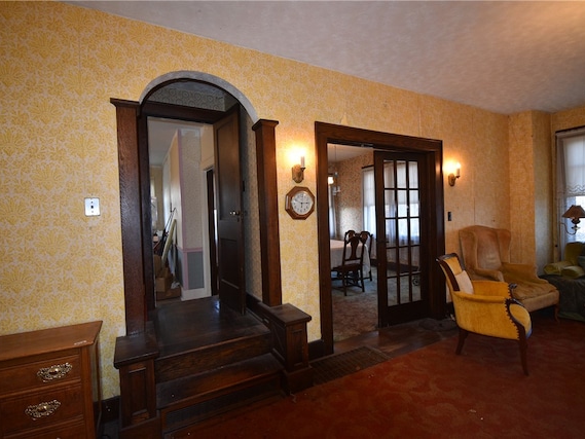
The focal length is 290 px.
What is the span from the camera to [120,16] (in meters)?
2.25

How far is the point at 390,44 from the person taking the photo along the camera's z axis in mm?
2586

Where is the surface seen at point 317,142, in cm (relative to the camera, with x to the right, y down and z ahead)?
(26, -79, 300)

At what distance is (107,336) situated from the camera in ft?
7.19

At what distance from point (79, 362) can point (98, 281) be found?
1.90ft

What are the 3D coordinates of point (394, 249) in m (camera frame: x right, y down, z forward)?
(1.32, 0.38, 3.75)

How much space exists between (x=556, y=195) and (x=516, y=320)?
10.4 feet

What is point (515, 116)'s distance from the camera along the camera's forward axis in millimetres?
4523

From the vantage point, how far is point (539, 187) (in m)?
4.42

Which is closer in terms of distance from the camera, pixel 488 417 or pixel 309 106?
pixel 488 417

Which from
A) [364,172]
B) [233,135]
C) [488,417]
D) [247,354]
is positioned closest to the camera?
[488,417]

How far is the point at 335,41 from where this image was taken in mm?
2544

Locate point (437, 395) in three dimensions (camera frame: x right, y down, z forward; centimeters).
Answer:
(116, 140, 230)

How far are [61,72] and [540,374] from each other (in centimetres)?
449

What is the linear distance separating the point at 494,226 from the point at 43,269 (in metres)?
5.37

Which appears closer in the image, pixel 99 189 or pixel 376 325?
pixel 99 189

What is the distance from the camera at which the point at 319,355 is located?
9.72 feet

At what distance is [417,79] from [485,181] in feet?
6.88

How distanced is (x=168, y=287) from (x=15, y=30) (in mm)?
4118

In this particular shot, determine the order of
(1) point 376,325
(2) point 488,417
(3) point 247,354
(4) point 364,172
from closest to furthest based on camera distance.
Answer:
1. (2) point 488,417
2. (3) point 247,354
3. (1) point 376,325
4. (4) point 364,172

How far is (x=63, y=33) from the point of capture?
210cm

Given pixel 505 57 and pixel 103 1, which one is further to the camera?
pixel 505 57

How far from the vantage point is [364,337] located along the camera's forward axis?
342 cm
